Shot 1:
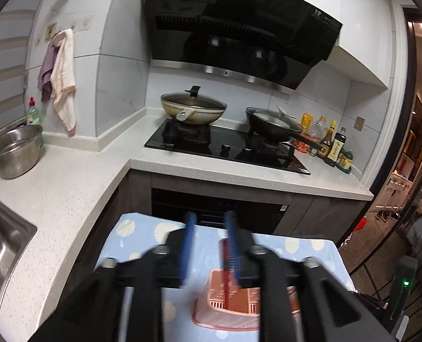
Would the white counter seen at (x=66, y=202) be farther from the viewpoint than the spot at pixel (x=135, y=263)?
yes
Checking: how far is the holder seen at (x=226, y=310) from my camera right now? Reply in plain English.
Maybe 16.2 centimeters.
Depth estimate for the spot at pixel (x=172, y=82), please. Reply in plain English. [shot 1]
97.2 centimeters, roughly.
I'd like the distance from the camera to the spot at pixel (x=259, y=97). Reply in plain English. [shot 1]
About 103.2 centimeters from the camera.
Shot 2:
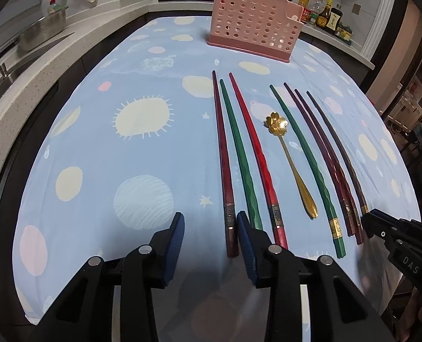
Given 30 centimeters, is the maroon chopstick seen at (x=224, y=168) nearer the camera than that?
yes
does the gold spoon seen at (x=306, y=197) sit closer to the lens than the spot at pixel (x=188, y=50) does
yes
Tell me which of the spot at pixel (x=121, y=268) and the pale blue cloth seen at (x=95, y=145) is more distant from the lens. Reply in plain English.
The more distant is the pale blue cloth seen at (x=95, y=145).
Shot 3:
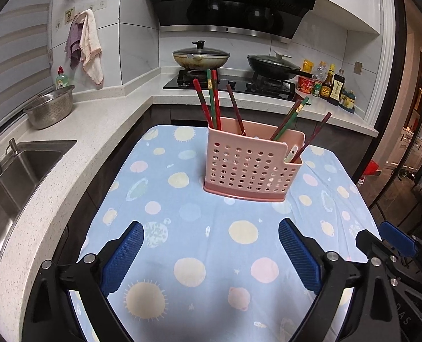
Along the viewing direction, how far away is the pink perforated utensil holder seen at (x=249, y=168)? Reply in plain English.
31.2 centimeters from the camera.
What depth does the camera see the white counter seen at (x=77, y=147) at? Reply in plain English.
36.6 centimeters from the camera.
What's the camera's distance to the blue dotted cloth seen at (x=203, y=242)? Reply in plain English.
28.2 centimeters, roughly.
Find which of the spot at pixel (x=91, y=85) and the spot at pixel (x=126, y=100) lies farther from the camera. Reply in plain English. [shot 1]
The farther one is the spot at pixel (x=126, y=100).
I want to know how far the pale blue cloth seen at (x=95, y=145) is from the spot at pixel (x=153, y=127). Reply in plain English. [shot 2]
Straight line: 6.3 centimeters.
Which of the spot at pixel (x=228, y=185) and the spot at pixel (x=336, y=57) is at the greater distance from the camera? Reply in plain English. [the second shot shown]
Farther: the spot at pixel (x=336, y=57)
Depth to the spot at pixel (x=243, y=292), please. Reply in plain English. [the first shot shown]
Estimated at 21.9 centimeters.
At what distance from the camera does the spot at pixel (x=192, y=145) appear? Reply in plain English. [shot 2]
The depth is 15.9 centimeters.
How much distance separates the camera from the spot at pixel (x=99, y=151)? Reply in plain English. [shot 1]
It's about 55.6 centimeters away.
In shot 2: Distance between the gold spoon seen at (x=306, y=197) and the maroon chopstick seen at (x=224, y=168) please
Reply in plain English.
8.1 centimeters or so.
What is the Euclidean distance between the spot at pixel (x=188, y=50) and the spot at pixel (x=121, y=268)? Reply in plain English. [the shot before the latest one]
That's roughly 33.3 centimeters.
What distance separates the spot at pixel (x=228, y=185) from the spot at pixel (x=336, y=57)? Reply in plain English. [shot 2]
It comes to 106.9 centimeters.
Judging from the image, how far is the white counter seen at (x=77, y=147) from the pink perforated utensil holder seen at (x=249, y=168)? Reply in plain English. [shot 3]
My estimate is 43.1 centimeters.
